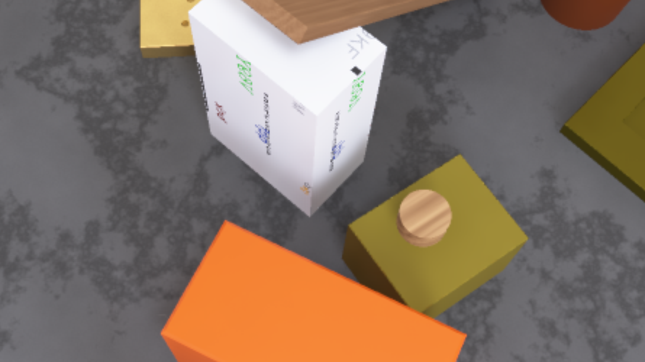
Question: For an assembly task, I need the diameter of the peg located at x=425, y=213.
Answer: 2.3 cm

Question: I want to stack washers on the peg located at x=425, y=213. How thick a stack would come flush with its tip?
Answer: 1.2 cm

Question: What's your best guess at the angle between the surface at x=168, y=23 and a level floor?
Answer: 0°

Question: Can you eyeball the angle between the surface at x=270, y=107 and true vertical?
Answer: 0°

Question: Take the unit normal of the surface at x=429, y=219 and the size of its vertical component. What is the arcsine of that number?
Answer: 90°

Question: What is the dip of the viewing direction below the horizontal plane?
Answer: 67°

